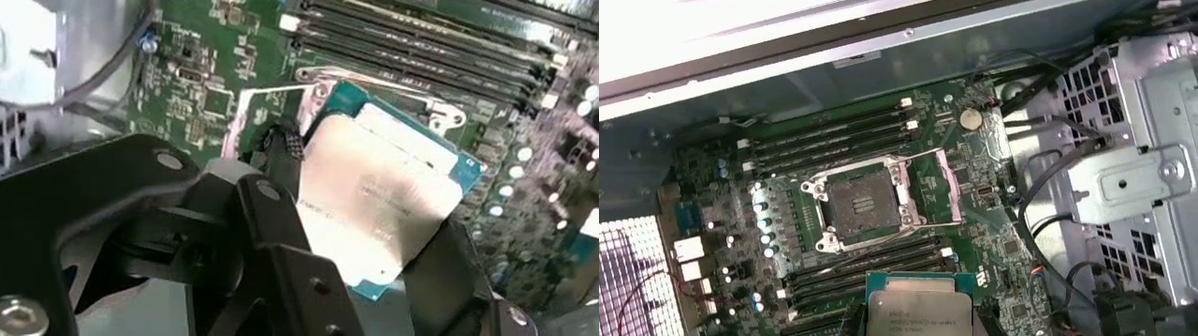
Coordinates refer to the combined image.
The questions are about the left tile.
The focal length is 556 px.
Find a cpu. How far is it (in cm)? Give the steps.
Location: (377, 198)
Opposite edges: (301, 147), (433, 235)
Apparent span = √((433 - 301)² + (235 - 147)²) = 159 px
True span ≈ 4.6 cm
Depth = focal length × true span / apparent span = 556 × 4.6 / 159 = 16.1 cm
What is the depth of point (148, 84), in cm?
32.3
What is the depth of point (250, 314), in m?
0.093
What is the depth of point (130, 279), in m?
0.106
